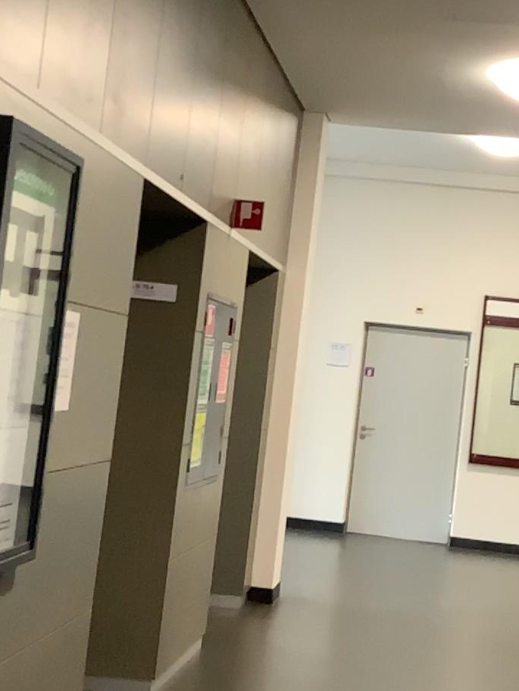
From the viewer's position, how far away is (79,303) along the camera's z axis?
12.1 feet

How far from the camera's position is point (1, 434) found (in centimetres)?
314

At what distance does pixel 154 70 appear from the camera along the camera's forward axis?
4.27 m

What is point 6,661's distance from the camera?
3.43 metres

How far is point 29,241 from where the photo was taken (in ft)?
10.5

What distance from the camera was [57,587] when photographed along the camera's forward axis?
12.4 feet

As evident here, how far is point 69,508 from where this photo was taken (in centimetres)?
379
